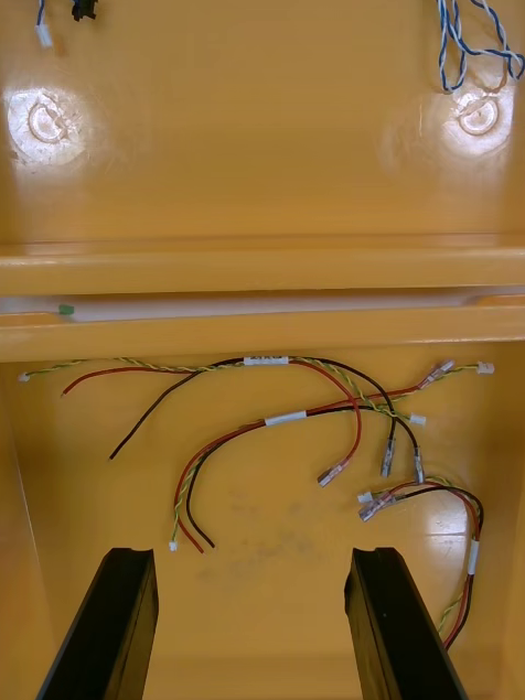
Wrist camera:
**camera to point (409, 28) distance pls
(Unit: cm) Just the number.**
19.6

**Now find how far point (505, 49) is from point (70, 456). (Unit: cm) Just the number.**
30.2

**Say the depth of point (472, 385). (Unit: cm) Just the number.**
24.2

